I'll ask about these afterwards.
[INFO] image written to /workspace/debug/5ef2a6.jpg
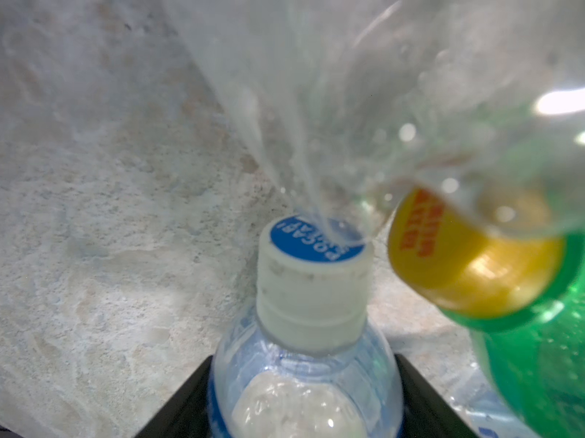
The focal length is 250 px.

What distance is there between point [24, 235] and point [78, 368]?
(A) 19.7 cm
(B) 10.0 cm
B
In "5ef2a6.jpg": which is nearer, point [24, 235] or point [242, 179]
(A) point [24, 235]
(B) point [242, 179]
B
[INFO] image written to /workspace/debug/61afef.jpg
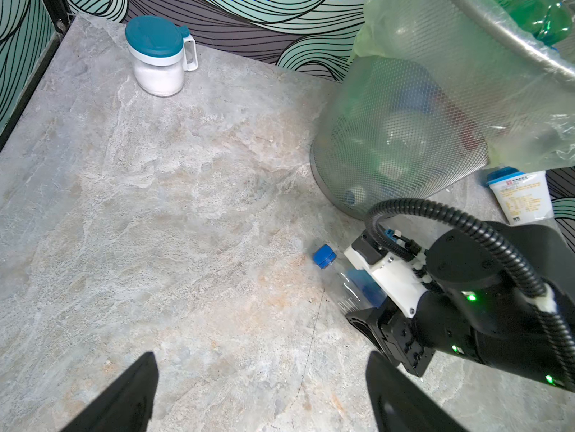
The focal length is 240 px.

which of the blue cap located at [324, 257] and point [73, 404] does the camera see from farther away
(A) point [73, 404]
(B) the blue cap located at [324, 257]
B
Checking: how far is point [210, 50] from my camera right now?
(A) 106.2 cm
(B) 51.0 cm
B
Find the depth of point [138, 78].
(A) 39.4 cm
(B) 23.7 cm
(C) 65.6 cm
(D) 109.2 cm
A
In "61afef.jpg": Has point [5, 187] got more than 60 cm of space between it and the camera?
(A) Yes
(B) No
B
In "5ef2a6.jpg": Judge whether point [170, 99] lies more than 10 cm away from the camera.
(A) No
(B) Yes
A
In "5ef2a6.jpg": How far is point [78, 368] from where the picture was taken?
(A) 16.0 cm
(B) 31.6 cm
A
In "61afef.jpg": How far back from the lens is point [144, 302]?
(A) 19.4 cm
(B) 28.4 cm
B
